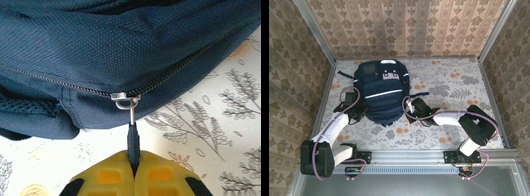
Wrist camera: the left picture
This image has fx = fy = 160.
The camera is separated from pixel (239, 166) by 3.9 inches.
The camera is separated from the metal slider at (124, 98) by 3.4 inches.
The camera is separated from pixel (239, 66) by 4.5 inches.
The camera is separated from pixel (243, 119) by 4.1 inches.
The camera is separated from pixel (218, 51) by 3.9 inches.
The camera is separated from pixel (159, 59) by 2.7 inches.
